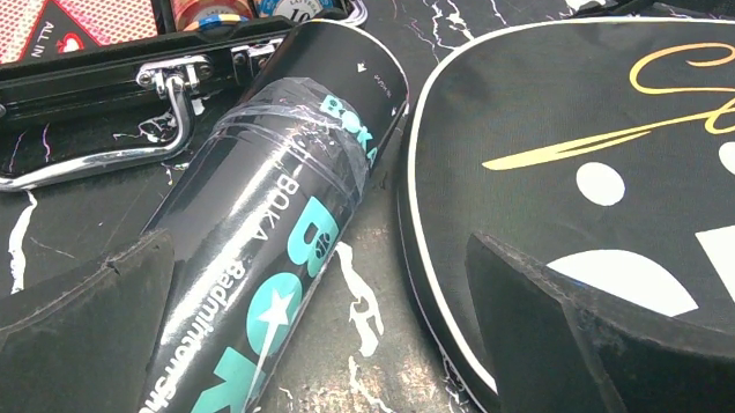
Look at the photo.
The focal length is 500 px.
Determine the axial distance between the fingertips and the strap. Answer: 22 cm
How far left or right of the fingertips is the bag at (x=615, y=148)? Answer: Right 13 cm
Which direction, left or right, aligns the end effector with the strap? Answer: Right
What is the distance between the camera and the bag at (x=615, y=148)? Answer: 23 cm
